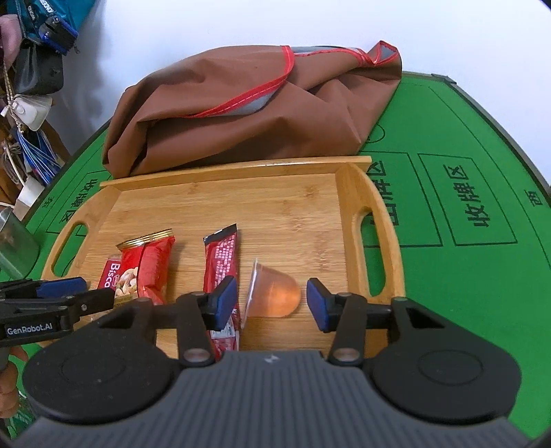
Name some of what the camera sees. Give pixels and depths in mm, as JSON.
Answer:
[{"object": "green table", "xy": [465, 276], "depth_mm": 183}, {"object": "brown cloth bag", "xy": [248, 114], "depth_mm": 258}, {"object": "jelly cup", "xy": [274, 295], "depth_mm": 179}]

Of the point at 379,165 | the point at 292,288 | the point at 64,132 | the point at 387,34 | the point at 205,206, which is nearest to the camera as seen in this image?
the point at 292,288

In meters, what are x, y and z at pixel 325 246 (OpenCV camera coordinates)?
(0.047, 0.024, 0.221)

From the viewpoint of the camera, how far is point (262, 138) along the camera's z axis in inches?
10.53

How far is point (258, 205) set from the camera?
26.8 centimetres

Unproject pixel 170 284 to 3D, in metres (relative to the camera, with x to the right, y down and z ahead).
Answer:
(-0.092, 0.059, 0.216)

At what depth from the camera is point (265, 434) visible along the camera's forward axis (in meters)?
0.033

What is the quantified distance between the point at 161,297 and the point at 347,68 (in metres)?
0.389

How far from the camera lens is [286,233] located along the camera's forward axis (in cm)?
23.7

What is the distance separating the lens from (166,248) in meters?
0.215

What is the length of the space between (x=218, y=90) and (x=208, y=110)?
39mm

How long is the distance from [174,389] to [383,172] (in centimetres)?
30.9

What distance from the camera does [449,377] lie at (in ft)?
0.130

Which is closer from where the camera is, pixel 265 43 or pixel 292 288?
pixel 292 288

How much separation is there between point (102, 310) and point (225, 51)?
402 mm

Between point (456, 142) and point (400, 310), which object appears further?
point (456, 142)

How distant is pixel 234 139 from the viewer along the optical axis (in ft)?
0.873

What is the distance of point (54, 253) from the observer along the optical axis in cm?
22.6
